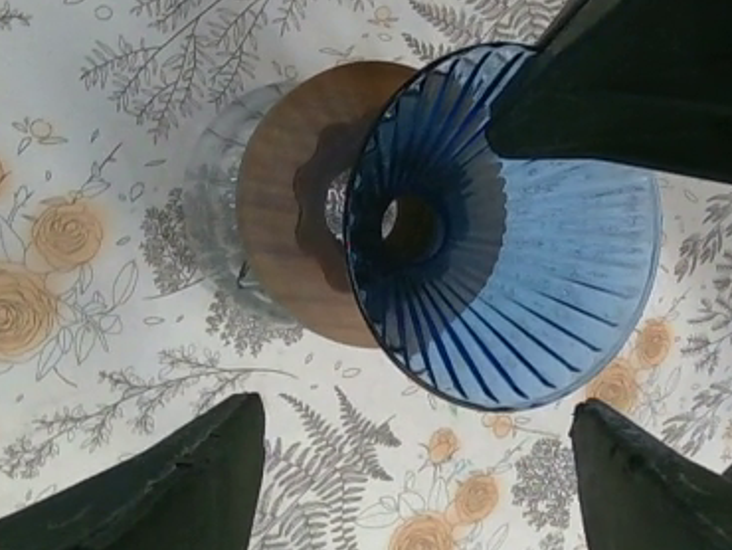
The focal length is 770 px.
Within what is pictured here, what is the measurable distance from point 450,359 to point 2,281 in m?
0.206

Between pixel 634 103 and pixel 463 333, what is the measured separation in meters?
0.082

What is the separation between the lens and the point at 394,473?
0.402 m

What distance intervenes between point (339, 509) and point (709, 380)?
0.854 ft

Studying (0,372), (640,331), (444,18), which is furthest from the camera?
(640,331)

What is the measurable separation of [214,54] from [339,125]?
118 millimetres

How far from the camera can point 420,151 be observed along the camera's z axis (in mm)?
231

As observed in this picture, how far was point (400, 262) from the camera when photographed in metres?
0.259

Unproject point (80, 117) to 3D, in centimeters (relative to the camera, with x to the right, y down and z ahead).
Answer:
(-11.9, -6.5, 33.4)

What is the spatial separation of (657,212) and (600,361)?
47 mm

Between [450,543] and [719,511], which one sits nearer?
[719,511]

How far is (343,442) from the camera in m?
0.390

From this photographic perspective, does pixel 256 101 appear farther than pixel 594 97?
Yes

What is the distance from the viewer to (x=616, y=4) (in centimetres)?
16.5

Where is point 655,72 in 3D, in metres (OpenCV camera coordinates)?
(0.069, -0.048, 0.182)

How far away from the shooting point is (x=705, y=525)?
0.260 feet

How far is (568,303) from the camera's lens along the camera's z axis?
229 mm

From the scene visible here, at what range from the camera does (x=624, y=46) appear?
17.8 centimetres

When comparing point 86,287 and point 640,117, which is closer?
point 640,117

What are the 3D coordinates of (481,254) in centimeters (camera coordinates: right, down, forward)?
(3.8, -0.7, 25.3)

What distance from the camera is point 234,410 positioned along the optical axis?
133 millimetres

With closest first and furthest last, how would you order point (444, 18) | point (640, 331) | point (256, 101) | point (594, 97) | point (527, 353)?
point (594, 97) → point (527, 353) → point (256, 101) → point (444, 18) → point (640, 331)

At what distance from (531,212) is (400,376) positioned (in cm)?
17.6
